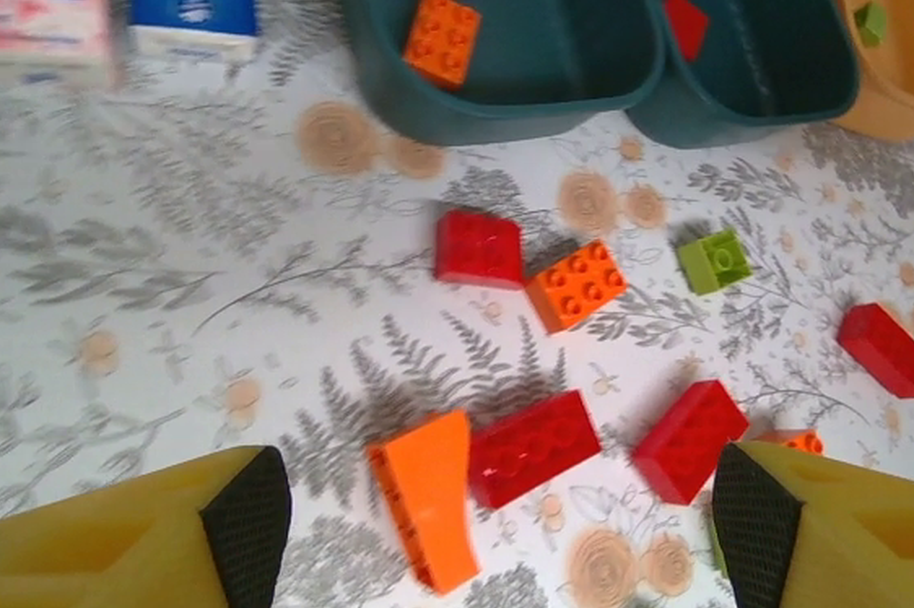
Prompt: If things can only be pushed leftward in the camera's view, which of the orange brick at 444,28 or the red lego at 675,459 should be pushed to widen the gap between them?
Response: the orange brick

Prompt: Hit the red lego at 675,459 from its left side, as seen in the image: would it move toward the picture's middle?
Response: no

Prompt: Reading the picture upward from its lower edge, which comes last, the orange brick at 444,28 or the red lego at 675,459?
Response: the orange brick

